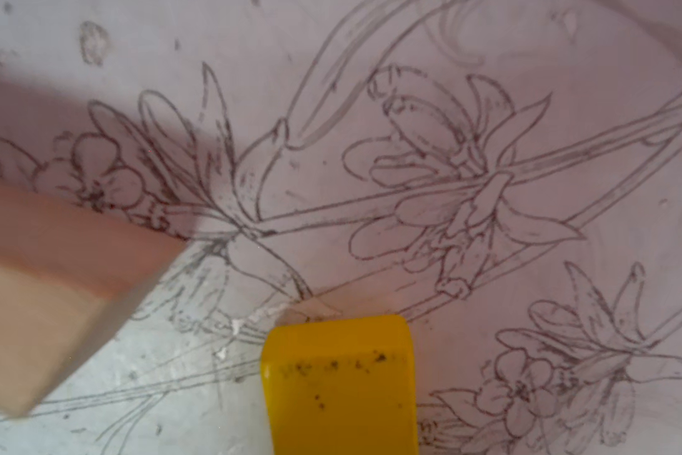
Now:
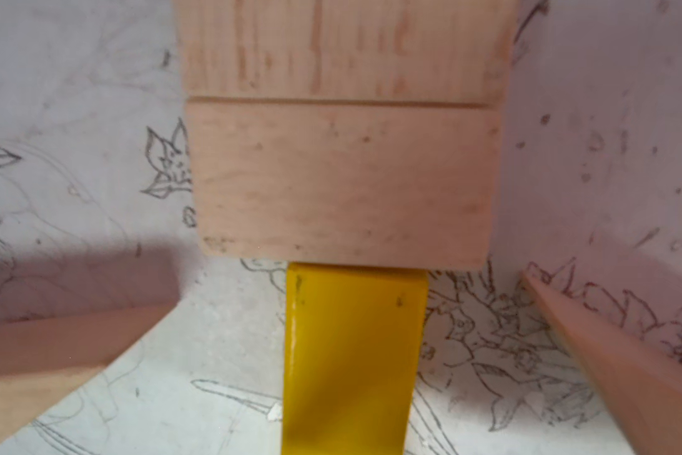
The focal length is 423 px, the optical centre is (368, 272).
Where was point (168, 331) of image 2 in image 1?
out of view
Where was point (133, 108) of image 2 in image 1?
out of view
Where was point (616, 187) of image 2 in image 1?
out of view
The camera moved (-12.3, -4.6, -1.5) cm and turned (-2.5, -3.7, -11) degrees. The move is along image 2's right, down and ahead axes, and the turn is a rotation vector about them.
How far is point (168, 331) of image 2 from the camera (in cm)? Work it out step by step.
In image 1: out of view, so can't triangulate
Estimated depth ~ 11.3 cm
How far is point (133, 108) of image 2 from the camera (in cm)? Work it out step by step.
In image 1: out of view, so can't triangulate
Estimated depth ~ 9.4 cm
